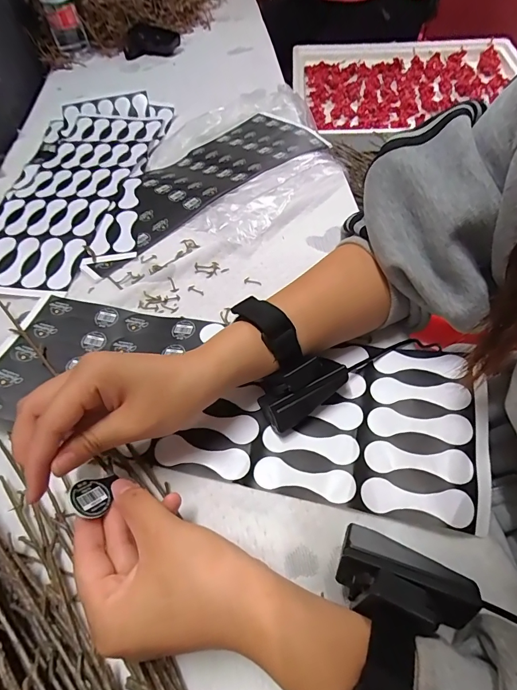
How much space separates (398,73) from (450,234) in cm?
104.9

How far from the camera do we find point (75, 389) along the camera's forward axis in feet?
0.738

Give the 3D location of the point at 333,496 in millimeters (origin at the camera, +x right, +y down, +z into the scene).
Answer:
(55, 111, 271)

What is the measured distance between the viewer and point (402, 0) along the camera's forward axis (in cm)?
116.5

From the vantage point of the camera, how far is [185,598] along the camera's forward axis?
0.181 m

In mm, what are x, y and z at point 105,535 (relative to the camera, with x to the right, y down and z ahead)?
(-91, 115, 223)

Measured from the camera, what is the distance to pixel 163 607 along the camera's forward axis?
0.594 feet

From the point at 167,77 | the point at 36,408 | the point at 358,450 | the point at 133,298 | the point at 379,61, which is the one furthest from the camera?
the point at 379,61

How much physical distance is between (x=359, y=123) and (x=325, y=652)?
1048 mm

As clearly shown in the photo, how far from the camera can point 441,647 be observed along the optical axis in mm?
177

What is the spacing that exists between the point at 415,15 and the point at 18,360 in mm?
1483

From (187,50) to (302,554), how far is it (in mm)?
1026

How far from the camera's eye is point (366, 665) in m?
0.165

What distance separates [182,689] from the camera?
205 mm

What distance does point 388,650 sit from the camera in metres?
0.172

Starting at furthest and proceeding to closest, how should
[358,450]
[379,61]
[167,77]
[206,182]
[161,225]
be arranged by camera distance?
1. [379,61]
2. [167,77]
3. [206,182]
4. [161,225]
5. [358,450]

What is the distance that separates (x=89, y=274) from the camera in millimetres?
423

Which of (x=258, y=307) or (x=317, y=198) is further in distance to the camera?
(x=317, y=198)

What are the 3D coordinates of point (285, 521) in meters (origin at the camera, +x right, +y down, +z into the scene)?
(0.019, 0.124, 0.261)

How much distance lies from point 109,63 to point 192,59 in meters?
0.177

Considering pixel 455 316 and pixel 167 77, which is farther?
pixel 167 77

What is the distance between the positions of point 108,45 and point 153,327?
2.664 ft

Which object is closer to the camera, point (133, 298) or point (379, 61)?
point (133, 298)
